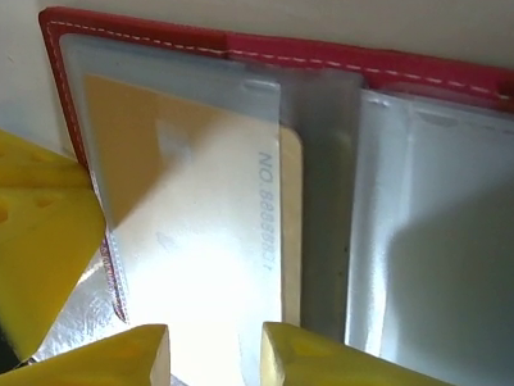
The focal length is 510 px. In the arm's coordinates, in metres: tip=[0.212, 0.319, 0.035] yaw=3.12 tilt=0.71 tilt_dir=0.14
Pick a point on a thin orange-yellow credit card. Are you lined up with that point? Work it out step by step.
Thin orange-yellow credit card: at (187, 194)
Spot straight below the gripper: (265, 300)
Offset right in the picture ≈ -0.021 m
Offset up in the picture ≈ 0.017 m
Picture right, in the arm's axes = (cos(yaw), sin(yaw)) = (cos(3.12), sin(3.12)) = (-1.000, 0.022)
Picture up, in the arm's axes = (-sin(yaw), cos(yaw)) = (-0.022, -1.000)
Move = offset right × picture right + offset up × picture up = -0.021 × (-1.000, 0.022) + 0.017 × (-0.022, -1.000) = (0.021, -0.017) m
Target = tip + move = (0.212, 0.319) + (0.021, -0.017) = (0.233, 0.302) m
Length of the move = √(0.021² + (-0.017)²) = 0.027 m
Lined up (within 0.02 m)? 0.027 ≥ 0.02, so no
